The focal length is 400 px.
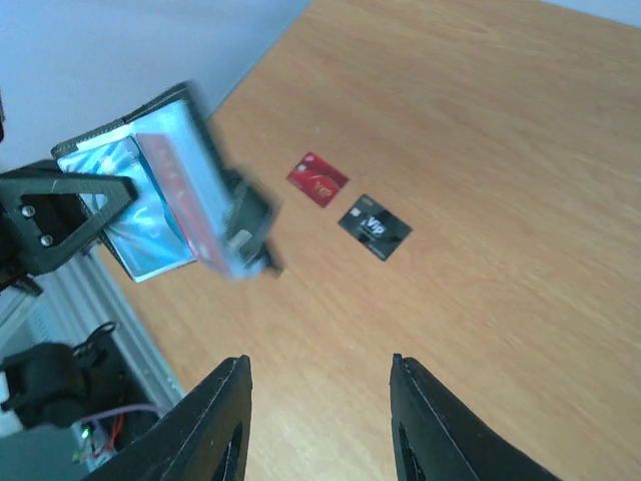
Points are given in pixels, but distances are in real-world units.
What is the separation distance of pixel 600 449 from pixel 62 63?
30.81 inches

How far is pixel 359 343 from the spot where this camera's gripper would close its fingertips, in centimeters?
37.2

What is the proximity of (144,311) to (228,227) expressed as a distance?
0.477 meters

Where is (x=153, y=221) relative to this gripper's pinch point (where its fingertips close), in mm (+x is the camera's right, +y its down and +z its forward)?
(-106, -44, 157)

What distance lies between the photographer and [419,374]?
0.258ft

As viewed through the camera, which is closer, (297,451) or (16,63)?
(297,451)

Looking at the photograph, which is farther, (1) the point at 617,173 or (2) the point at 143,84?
(2) the point at 143,84

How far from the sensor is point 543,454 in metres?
0.355

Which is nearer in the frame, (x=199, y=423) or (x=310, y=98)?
(x=199, y=423)

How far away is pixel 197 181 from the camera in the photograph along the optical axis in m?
0.182

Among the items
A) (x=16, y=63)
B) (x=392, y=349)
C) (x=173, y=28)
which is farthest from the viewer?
(x=173, y=28)

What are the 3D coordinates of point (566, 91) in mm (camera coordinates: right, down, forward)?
(293, -172, 460)

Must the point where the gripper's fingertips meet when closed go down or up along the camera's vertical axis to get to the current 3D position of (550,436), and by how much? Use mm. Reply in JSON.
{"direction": "down", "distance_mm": 149}

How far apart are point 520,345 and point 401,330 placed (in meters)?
0.120

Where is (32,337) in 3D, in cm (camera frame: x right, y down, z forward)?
(-49.0, 17.1, 66.9)

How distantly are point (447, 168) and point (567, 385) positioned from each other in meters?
0.264

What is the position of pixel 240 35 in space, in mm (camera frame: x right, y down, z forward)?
(-140, -369, 714)

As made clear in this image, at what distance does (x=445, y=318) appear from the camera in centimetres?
42.7

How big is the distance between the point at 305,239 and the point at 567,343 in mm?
314

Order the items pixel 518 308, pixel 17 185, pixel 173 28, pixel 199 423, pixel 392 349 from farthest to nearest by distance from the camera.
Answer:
pixel 173 28
pixel 392 349
pixel 518 308
pixel 17 185
pixel 199 423

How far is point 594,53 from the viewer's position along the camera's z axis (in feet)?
1.517

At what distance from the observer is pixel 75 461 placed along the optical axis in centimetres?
51.8

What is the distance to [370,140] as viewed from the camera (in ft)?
1.778

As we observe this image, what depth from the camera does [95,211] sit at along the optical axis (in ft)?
0.816

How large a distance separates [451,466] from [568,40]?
0.584 meters

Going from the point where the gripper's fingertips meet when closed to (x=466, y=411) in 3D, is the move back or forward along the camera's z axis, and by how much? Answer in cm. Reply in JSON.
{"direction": "back", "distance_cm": 3.1}

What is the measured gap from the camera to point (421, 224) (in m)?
0.473
